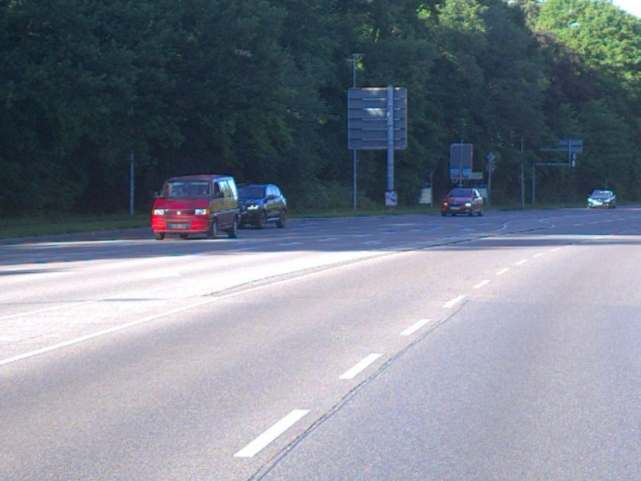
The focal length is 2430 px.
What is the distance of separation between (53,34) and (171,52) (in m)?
4.24

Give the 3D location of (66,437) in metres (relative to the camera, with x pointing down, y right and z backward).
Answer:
(1.23, -1.61, -15.43)

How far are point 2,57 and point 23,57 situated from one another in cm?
229

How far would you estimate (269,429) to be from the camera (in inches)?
635

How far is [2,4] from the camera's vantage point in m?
76.2

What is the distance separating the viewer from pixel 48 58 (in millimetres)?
76273

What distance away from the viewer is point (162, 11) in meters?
79.2

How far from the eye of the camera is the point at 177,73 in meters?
78.6

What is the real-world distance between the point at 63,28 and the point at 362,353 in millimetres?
53630

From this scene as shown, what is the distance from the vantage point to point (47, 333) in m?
26.2

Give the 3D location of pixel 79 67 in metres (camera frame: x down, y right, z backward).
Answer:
(-5.37, -7.52, -76.09)

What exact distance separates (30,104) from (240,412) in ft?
193

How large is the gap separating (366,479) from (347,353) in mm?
9905

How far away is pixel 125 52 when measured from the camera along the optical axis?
7957 cm

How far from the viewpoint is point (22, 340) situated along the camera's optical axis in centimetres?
2480

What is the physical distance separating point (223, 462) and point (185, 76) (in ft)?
213

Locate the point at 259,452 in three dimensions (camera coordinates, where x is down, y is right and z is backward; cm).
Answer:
(127, -37, -1470)

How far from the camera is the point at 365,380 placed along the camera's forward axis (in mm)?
20182
